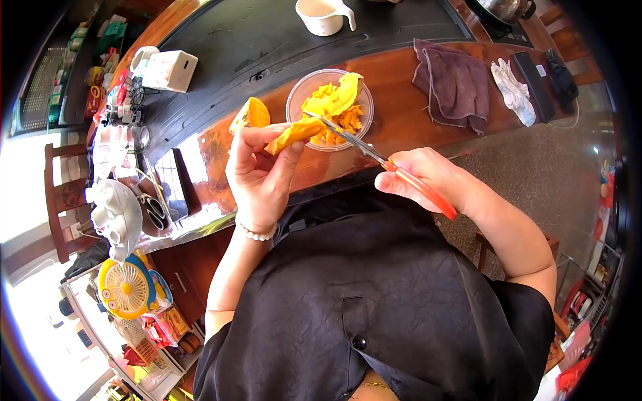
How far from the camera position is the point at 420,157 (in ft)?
0.656

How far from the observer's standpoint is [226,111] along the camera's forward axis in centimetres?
34.3

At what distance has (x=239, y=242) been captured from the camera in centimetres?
25.0

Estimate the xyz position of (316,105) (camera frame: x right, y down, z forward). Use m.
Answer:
(0.003, -0.135, 0.258)

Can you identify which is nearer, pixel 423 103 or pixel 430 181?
pixel 430 181

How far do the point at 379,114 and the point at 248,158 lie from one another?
21.1 cm

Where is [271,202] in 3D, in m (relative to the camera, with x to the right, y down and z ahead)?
(-0.044, -0.003, 0.210)

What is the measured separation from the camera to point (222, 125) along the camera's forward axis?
0.345m

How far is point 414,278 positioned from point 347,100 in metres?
0.221

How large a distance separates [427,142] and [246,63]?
36.9 cm

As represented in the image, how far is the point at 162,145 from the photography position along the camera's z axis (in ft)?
1.320

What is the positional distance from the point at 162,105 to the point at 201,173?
27.5 centimetres

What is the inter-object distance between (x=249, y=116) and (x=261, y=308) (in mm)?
263

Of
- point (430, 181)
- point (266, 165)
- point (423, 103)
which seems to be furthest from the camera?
point (423, 103)

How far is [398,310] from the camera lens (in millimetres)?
165

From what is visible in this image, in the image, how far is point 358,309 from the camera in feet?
0.555

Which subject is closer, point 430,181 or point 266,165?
point 430,181

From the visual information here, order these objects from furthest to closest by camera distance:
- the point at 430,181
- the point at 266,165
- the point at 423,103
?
1. the point at 423,103
2. the point at 266,165
3. the point at 430,181

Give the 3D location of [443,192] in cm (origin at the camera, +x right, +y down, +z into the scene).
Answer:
(13.1, -1.3, 17.9)

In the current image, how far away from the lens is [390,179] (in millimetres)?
193

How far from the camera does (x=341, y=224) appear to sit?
286 mm

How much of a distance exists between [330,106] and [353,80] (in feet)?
0.162
